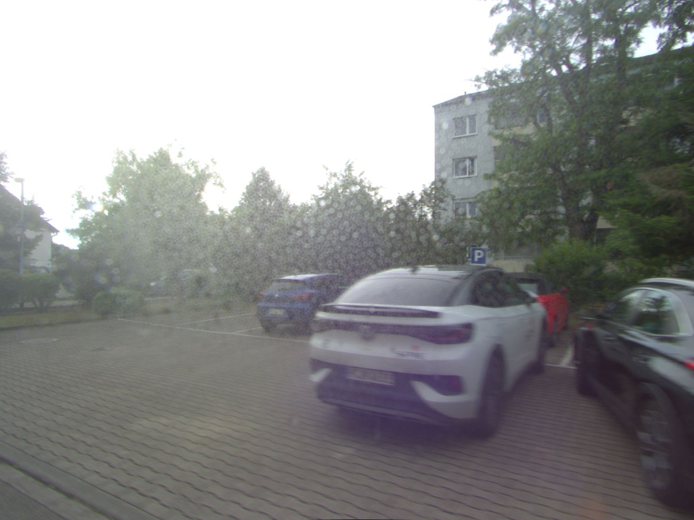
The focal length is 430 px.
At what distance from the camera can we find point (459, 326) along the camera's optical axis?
11.7ft

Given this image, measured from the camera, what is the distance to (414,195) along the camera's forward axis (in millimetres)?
13795

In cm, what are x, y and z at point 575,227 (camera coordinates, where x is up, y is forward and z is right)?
(126, 1678, 914)

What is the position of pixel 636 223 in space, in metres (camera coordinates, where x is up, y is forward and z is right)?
(0.84, 10.08, 6.96)

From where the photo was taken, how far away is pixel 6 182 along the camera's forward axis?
2469 centimetres

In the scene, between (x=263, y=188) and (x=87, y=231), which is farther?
(x=263, y=188)

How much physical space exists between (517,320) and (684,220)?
8.30 metres

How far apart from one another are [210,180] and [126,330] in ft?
23.4

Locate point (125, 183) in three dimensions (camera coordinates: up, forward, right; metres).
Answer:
(2.44, 14.28, -7.29)

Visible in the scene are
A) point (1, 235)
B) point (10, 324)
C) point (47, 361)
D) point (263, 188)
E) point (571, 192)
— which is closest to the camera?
point (47, 361)

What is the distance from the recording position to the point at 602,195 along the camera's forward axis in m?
15.5

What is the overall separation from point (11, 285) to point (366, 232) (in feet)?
57.6

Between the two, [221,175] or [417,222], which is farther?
[221,175]

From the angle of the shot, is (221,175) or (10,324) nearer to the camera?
(10,324)

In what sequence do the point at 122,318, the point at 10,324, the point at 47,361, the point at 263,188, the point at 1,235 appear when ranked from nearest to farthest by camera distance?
the point at 47,361, the point at 10,324, the point at 122,318, the point at 1,235, the point at 263,188

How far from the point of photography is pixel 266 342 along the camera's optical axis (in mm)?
9433

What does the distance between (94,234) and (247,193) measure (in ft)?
83.6

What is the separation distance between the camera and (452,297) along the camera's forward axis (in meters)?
3.88

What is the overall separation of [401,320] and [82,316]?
12663 mm

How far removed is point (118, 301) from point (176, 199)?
3946mm

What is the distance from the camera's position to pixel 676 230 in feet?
32.7

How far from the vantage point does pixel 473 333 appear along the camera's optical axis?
3600mm

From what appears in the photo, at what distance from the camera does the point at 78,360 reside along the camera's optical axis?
25.4ft
